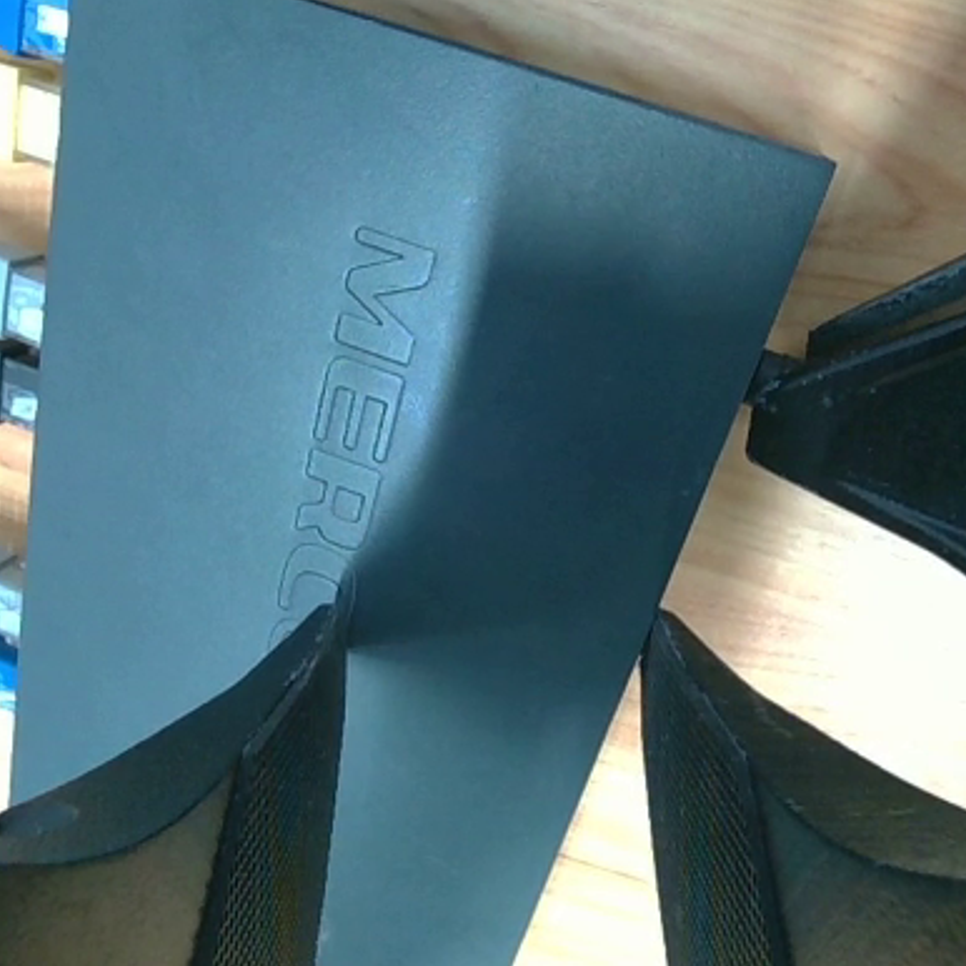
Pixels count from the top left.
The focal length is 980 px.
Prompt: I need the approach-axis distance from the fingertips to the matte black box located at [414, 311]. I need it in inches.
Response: 0.8 in

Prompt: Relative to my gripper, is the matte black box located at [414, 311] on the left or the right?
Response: left

